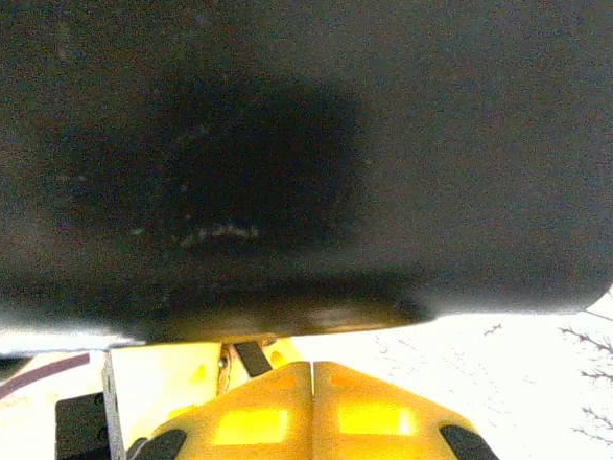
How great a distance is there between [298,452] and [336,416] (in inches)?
0.48

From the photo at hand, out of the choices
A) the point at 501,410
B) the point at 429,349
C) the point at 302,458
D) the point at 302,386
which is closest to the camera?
the point at 302,458

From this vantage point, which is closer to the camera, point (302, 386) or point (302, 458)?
point (302, 458)

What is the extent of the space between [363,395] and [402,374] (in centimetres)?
9.8

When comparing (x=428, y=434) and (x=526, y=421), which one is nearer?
(x=428, y=434)

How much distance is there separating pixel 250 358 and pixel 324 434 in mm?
55

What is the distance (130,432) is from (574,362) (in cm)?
10.7

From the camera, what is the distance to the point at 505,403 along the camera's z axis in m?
0.101

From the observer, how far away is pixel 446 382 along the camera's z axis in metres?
0.129

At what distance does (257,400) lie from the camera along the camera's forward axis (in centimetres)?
7.3

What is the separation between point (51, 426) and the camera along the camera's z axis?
657 millimetres

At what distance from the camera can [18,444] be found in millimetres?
654

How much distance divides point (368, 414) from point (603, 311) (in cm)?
4.5

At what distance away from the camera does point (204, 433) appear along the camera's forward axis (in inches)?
2.47

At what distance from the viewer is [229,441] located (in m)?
0.062

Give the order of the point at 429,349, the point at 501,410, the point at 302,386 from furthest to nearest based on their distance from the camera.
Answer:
the point at 429,349
the point at 501,410
the point at 302,386

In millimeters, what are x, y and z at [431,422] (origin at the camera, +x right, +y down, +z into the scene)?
(20, 30, 64)

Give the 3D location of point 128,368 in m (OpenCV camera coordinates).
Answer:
(-0.052, 0.041, 0.119)

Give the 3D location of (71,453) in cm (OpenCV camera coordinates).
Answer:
(-8.4, 8.0, 14.5)

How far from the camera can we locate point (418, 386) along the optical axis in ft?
0.492

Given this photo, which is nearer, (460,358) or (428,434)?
(428,434)

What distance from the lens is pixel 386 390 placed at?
7.5 cm

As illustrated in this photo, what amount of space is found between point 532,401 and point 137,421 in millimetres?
99
